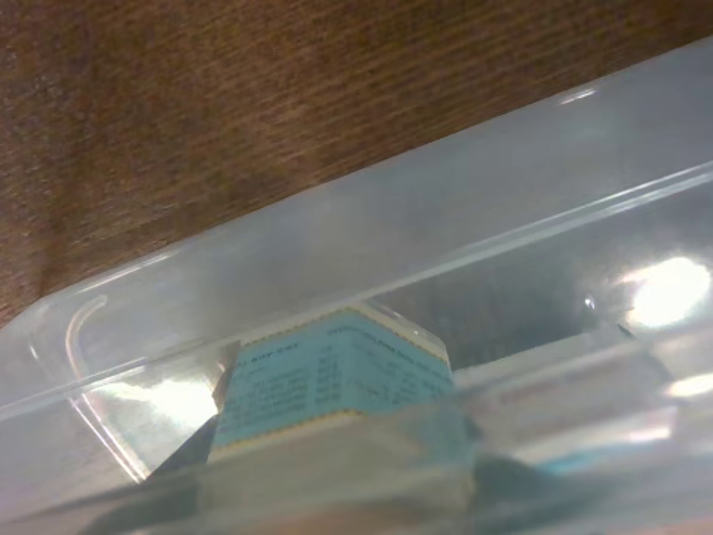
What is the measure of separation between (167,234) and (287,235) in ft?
0.105

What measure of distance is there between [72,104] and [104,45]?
0.65 inches

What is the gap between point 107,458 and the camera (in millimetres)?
156

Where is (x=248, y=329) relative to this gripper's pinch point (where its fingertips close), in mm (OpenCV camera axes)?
(-28, -16, 43)

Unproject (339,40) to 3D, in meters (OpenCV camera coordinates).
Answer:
(-0.004, -0.050, 0.107)

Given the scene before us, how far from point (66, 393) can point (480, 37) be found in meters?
0.153

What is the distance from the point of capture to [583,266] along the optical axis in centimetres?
12.8

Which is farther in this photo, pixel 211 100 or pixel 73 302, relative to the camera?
pixel 73 302

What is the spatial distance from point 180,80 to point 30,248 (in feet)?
0.208

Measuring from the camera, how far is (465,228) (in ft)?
0.411

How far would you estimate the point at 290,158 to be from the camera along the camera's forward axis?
118 mm

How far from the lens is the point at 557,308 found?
0.435 feet

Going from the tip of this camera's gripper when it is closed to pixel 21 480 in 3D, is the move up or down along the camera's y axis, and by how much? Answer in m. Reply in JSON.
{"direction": "down", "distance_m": 0.039}

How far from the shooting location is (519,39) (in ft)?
0.351

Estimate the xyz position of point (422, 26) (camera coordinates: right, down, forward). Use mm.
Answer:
(14, -53, 106)

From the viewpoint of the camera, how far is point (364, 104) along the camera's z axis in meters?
0.113

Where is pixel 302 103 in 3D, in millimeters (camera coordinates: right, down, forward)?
(-13, -38, 112)

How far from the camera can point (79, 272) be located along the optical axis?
0.429 feet

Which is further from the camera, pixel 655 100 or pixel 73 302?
pixel 73 302

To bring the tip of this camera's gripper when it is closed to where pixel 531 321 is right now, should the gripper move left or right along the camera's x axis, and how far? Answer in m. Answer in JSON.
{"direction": "right", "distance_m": 0.051}

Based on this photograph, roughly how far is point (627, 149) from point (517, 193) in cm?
2.7

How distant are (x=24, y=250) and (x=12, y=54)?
0.164 feet

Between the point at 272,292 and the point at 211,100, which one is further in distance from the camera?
the point at 272,292

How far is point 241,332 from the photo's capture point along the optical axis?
0.136m

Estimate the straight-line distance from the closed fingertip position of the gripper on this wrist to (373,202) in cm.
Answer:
5.8
